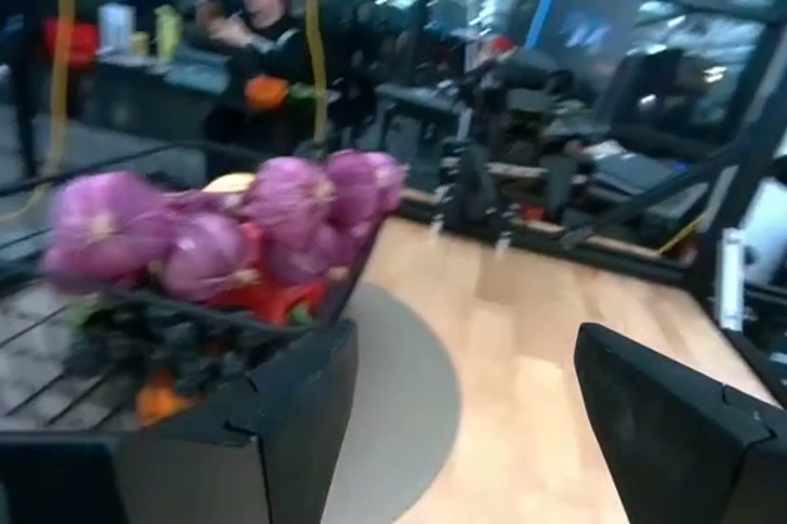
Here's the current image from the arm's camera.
Q1. Tell me the distance between the camera and the basket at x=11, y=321.
A1. 37.5 centimeters.

Q2. Give the lateral move that would center the gripper on the basket.
A2. Left 33.8 centimeters.

